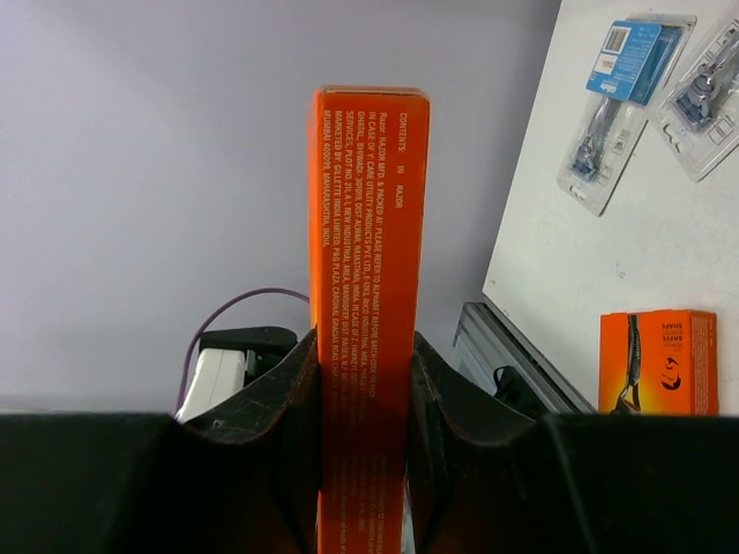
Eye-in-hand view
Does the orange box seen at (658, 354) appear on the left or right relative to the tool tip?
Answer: Right.
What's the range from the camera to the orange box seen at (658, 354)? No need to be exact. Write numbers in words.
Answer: Thirty-seven centimetres.
